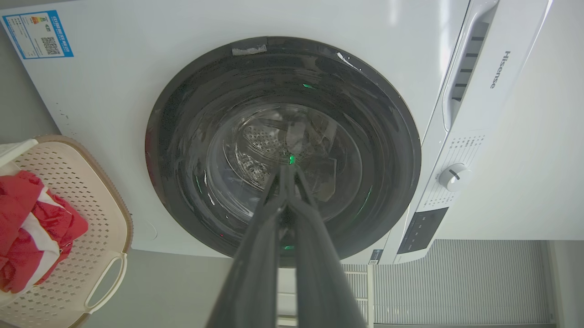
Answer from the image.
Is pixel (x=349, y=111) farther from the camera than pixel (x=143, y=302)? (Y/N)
N.
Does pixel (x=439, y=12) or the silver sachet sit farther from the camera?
No silver sachet visible.
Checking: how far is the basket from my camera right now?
About 454 millimetres.
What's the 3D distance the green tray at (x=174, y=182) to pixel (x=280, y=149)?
Green tray not visible.
